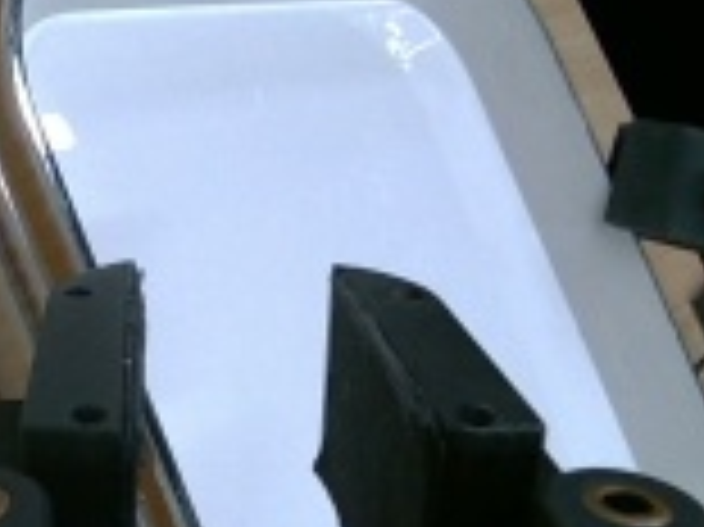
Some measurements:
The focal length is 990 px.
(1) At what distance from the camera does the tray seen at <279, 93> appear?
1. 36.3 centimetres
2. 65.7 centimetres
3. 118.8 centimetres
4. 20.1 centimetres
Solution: 4. 20.1 centimetres
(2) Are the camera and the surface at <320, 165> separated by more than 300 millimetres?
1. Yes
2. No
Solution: 2. No
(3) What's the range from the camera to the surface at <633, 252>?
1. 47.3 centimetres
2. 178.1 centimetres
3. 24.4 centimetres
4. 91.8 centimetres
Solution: 3. 24.4 centimetres
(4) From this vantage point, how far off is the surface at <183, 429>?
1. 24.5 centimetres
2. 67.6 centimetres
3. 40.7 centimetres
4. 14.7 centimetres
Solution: 4. 14.7 centimetres
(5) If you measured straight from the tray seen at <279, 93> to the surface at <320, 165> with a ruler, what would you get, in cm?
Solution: 1.7 centimetres.
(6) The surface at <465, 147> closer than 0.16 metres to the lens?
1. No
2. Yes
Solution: 1. No
